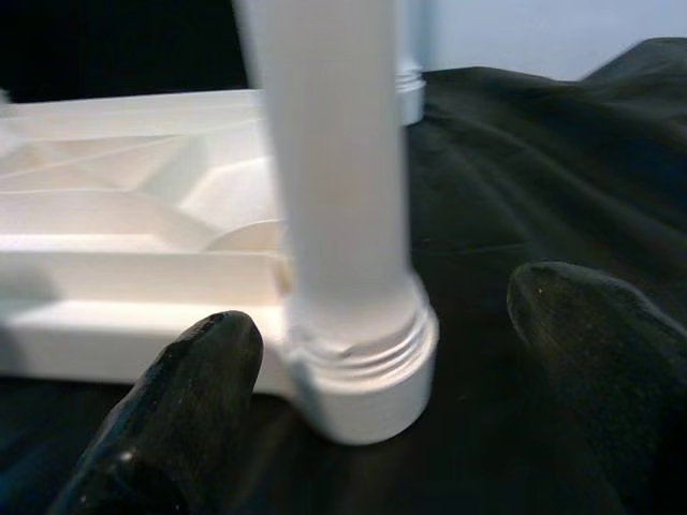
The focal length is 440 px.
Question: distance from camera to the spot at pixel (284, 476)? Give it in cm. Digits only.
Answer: 15.5

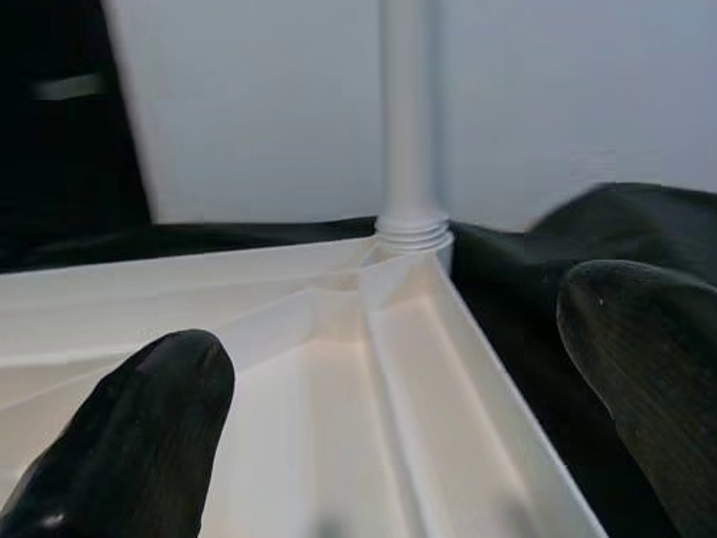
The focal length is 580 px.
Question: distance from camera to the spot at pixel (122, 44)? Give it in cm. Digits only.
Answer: 50.5

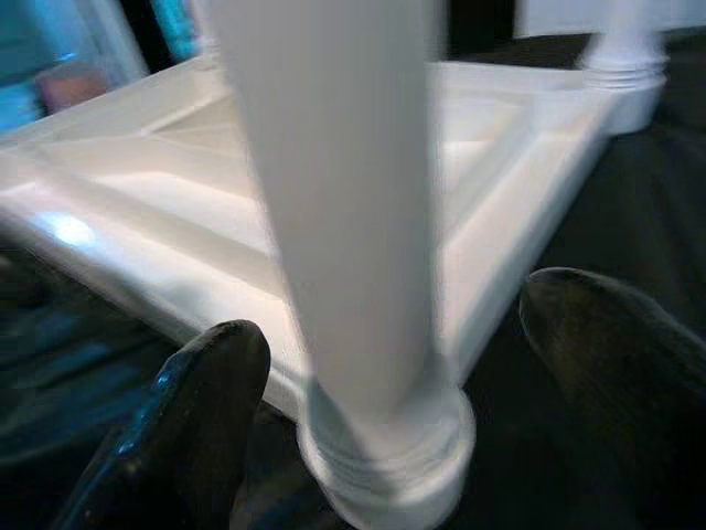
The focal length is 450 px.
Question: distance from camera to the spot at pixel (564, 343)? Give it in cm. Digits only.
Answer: 8.5

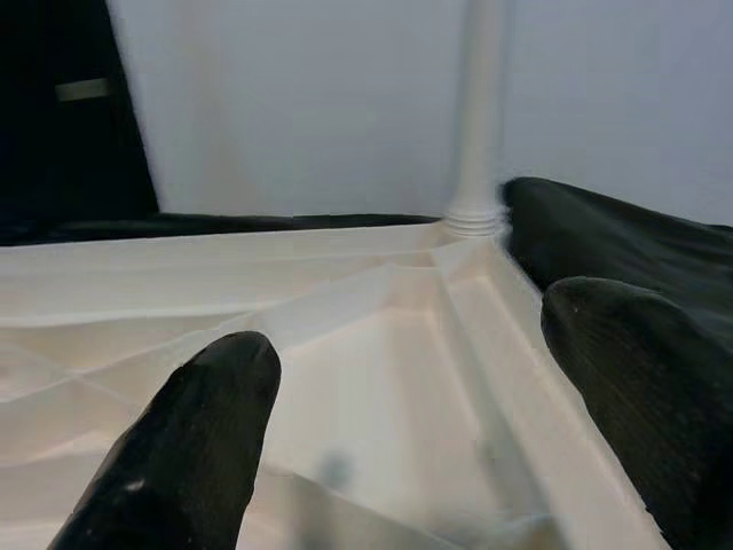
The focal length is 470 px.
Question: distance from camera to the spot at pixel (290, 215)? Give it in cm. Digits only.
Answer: 51.7

